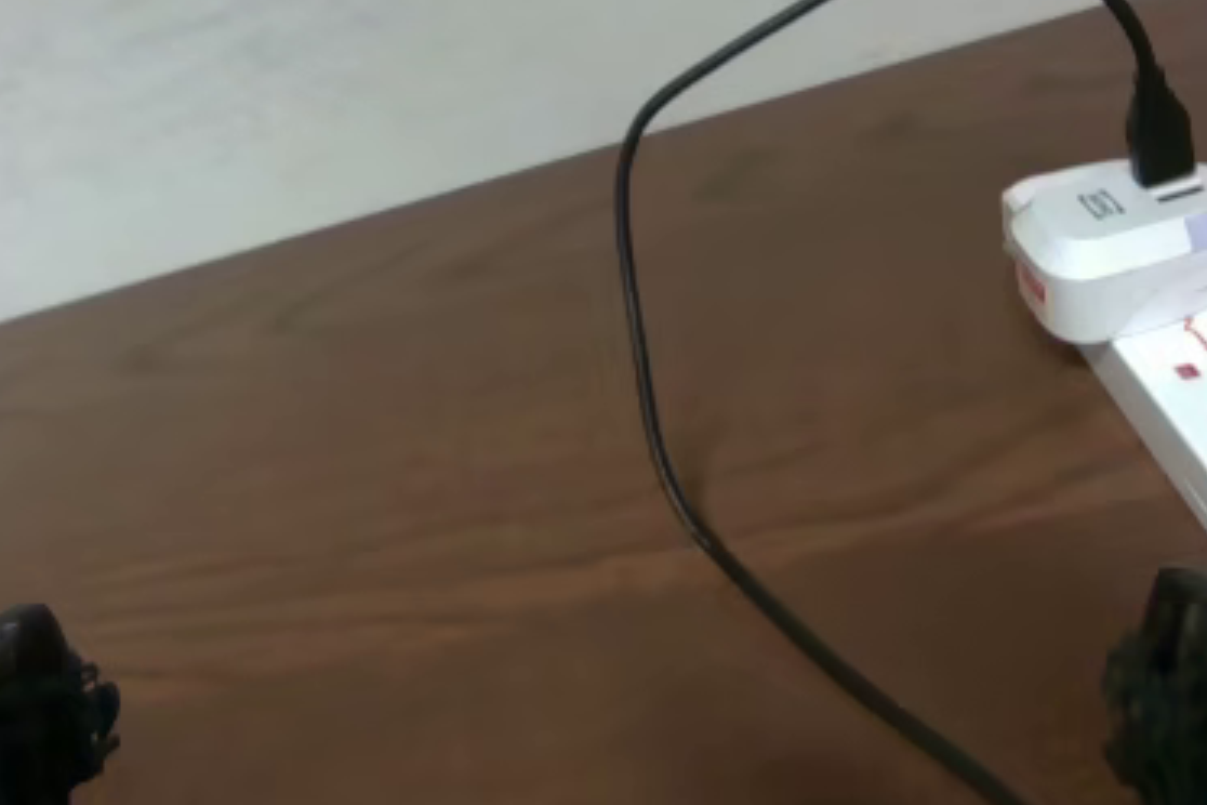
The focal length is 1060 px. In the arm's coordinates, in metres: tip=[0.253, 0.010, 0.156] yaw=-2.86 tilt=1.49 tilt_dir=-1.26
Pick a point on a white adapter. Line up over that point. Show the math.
White adapter: pixel (1130, 254)
Where the gripper would land: below the image
Offset right in the image ≈ 0.131 m
Offset up in the image ≈ 0.205 m
Image right, in the arm's axes = (cos(yaw), sin(yaw)) = (cos(-2.86), sin(-2.86)) = (-0.961, -0.278)
Image up, in the arm's axes = (-sin(yaw), cos(yaw)) = (0.278, -0.961)
Move = offset right × image right + offset up × image up = 0.131 × (-0.961, -0.278) + 0.205 × (0.278, -0.961) = (-0.069, -0.233) m
New position = tip + move = (0.253, 0.010) + (-0.069, -0.233) = (0.184, -0.223) m
Length of the move = √((-0.069)² + (-0.233)²) = 0.243 m
Lined up to begin with (within 0.02 m)? 0.243 ≥ 0.02, so no
